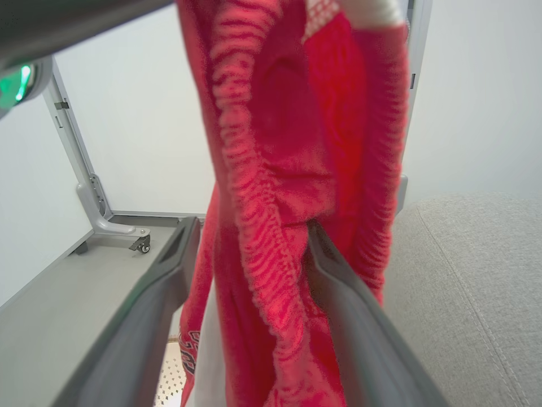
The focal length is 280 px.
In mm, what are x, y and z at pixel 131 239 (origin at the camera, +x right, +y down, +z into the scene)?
(-487, 129, 921)

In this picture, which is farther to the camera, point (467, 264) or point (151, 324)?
point (467, 264)

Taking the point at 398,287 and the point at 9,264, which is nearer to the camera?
the point at 398,287

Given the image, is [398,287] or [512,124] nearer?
[398,287]

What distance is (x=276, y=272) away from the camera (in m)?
0.088

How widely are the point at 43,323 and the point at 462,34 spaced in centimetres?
127.4

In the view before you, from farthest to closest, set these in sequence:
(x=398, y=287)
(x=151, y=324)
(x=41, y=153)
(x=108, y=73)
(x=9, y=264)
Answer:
(x=108, y=73) > (x=41, y=153) > (x=9, y=264) > (x=398, y=287) > (x=151, y=324)

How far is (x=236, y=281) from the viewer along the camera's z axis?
0.303 ft

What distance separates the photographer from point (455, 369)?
0.930 feet

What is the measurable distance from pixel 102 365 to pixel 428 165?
89.6 cm

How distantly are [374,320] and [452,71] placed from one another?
0.817 meters

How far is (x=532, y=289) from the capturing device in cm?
29.8

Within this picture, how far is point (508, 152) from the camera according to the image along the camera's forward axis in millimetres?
763

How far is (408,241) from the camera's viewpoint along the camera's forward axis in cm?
45.5

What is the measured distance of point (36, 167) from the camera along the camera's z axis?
0.697m

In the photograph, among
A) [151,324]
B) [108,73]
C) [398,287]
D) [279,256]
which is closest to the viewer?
[151,324]

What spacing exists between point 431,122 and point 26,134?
3.508 ft

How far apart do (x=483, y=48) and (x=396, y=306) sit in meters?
0.633

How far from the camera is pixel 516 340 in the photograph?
26.4 centimetres

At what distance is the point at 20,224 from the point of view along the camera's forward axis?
2.158 ft

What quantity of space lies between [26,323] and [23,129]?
1.746ft

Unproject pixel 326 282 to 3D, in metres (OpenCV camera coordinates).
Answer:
(0.016, 0.024, 0.084)

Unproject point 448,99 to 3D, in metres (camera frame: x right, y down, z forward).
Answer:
(0.436, -0.257, 0.723)
